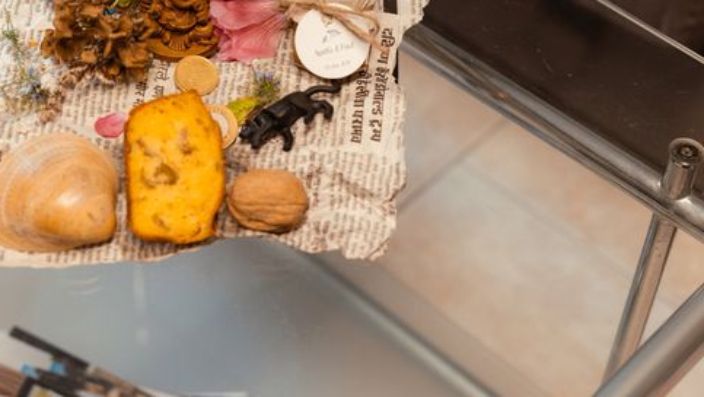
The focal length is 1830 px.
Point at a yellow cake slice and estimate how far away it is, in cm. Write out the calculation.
Position in the image: (174, 170)
Opposite edges: (172, 95), (174, 243)
Apparent size = sqrt((174 - 172)^2 + (243 - 95)^2) = 148 px
Physical size: about 7.1 cm
Depth = focal length * physical size / apparent size = 1830 * 7.1 / 148 = 87.8 cm
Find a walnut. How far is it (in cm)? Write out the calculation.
Position in the image: (268, 200)
Opposite edges: (228, 196), (308, 205)
Apparent size = sqrt((308 - 228)^2 + (205 - 196)^2) = 81 px
Physical size: about 3.9 cm
Depth = focal length * physical size / apparent size = 1830 * 3.9 / 81 = 88.1 cm
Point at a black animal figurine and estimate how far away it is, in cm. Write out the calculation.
Position in the image: (287, 116)
Opposite edges: (242, 140), (340, 86)
Apparent size = sqrt((340 - 242)^2 + (140 - 86)^2) = 112 px
Physical size: about 5.6 cm
Depth = focal length * physical size / apparent size = 1830 * 5.6 / 112 = 91.5 cm
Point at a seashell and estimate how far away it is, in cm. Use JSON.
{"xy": [51, 194], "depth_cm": 88.0}
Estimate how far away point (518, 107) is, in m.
1.036
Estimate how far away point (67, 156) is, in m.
0.895
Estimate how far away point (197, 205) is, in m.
0.879
